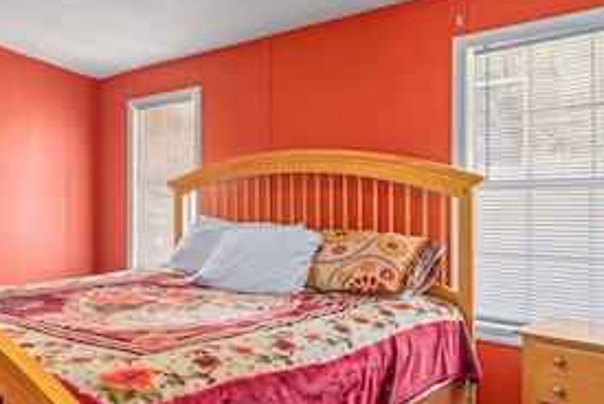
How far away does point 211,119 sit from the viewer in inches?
166

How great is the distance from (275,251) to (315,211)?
1.99 feet

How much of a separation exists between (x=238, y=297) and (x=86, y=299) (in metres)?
0.71

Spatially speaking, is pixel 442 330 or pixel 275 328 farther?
pixel 442 330

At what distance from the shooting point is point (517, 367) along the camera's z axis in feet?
10.0

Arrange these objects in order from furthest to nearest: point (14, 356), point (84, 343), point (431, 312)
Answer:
point (431, 312) → point (84, 343) → point (14, 356)

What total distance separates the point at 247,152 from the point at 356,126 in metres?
0.86

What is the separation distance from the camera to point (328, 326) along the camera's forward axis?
2232 mm

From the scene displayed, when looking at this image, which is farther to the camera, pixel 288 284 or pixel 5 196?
pixel 5 196

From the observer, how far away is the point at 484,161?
125 inches

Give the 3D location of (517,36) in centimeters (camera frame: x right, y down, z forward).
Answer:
(99, -79, 305)

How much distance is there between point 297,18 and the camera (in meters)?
3.67

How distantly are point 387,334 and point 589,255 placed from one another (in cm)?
111

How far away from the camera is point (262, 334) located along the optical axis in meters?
2.02

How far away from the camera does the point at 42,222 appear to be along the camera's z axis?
457cm

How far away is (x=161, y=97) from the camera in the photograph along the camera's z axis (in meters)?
4.51

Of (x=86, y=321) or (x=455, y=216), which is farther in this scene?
(x=455, y=216)

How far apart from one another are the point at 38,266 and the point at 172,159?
1444 mm

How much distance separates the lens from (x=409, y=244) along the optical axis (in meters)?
3.03

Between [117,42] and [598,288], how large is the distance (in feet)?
10.9

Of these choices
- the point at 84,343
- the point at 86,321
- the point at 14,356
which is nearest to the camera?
the point at 14,356

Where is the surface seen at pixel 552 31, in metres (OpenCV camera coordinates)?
(1.12, -0.78, 2.97)

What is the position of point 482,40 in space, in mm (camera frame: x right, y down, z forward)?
(857, -802, 3140)
